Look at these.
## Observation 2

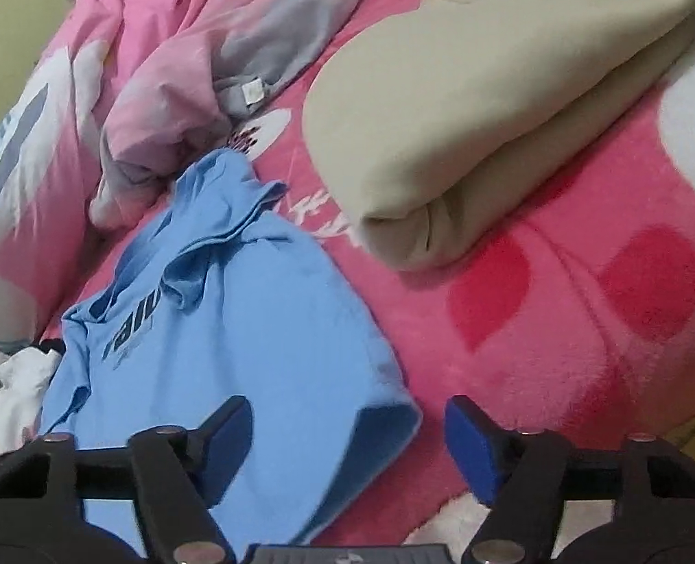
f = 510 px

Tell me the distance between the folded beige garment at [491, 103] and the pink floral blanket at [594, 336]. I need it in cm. ~10.8 cm
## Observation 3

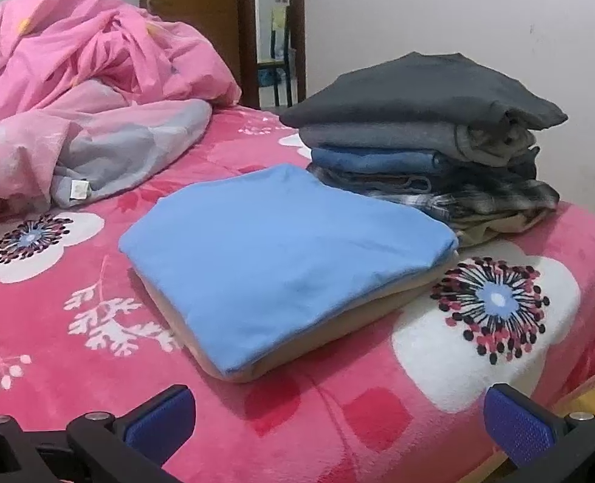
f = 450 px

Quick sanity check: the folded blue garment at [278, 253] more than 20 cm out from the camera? yes
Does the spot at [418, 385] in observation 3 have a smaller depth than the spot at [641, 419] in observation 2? no
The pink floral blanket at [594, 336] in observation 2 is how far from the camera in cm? ~18.6 cm
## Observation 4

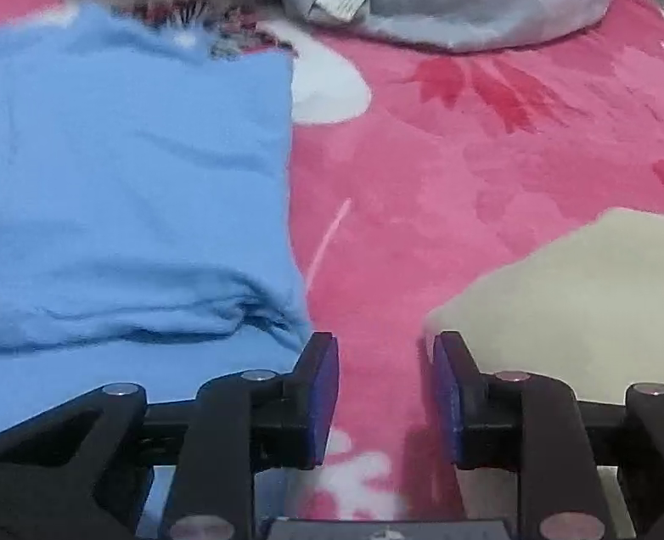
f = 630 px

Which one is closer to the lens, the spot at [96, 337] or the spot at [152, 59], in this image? the spot at [96, 337]
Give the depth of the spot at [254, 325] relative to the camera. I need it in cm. ~19.4 cm
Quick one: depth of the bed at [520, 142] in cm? ~34.6 cm
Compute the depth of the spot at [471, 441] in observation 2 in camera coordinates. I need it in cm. ~10.7 cm
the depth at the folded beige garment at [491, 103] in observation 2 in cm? ~20.9 cm
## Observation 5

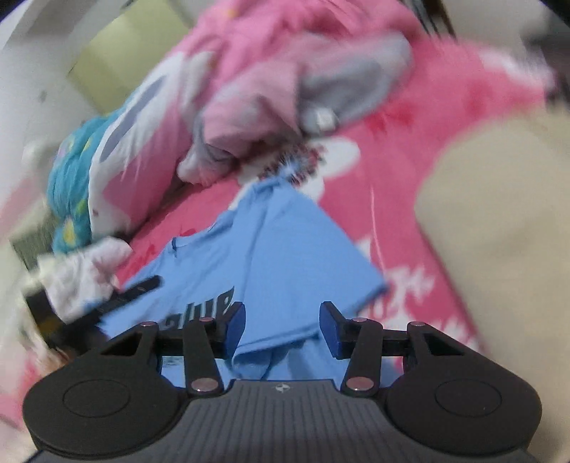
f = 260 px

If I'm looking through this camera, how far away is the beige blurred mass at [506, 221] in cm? ~11.4 cm
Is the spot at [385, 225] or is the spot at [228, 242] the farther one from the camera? the spot at [228, 242]
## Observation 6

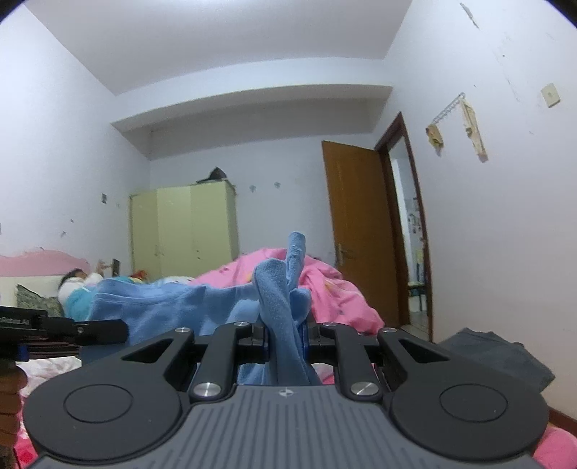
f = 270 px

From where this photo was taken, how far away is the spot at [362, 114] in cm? ~277.8 cm
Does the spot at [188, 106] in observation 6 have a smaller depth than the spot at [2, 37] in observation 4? no
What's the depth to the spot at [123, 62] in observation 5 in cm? ~142.2 cm
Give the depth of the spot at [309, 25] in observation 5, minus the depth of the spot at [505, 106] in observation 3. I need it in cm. 20.7 cm
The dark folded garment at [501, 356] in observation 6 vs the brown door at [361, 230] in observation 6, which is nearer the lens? the dark folded garment
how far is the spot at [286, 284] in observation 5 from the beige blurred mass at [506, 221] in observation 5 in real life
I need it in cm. ~18.3 cm
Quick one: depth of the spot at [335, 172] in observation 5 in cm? ~34.6 cm
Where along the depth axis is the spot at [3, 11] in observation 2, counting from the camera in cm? ~164.7 cm
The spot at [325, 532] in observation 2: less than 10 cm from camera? no
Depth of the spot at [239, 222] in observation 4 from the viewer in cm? ~22.4 cm
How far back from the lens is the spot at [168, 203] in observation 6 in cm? ~237.4 cm
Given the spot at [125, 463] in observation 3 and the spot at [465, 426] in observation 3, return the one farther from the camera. the spot at [465, 426] in observation 3
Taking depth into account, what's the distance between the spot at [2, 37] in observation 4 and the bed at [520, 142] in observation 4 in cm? ~31.2 cm
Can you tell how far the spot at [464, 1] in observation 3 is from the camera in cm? ~127.2 cm
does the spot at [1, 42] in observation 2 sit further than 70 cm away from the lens yes
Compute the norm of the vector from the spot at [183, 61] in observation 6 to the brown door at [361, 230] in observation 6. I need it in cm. ~230.5 cm
